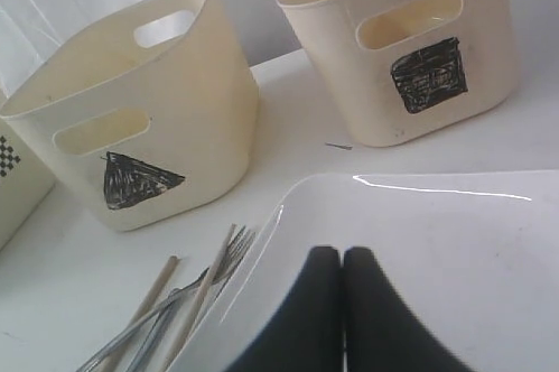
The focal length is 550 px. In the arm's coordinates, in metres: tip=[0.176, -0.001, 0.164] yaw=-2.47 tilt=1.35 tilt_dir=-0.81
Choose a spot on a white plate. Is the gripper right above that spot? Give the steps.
White plate: at (508, 263)
Going straight down, the gripper lands: below the image
Gap right in the image ≈ 0.042 m
Gap up in the image ≈ 0.145 m
Image right, in the arm's axes = (cos(yaw), sin(yaw)) = (cos(-2.47), sin(-2.47)) = (-0.783, -0.622)
Image up, in the arm's axes = (-sin(yaw), cos(yaw)) = (0.622, -0.783)
Move = gap right · image right + gap up · image up = 0.042 · (-0.783, -0.622) + 0.145 · (0.622, -0.783) = (0.057, -0.140) m
New position = tip + move = (0.176, -0.001) + (0.057, -0.140) = (0.233, -0.141) m
Distance to move = √(0.057² + (-0.140)²) = 0.151 m
Lined up (within 0.02 m)? 0.151 ≥ 0.02, so no
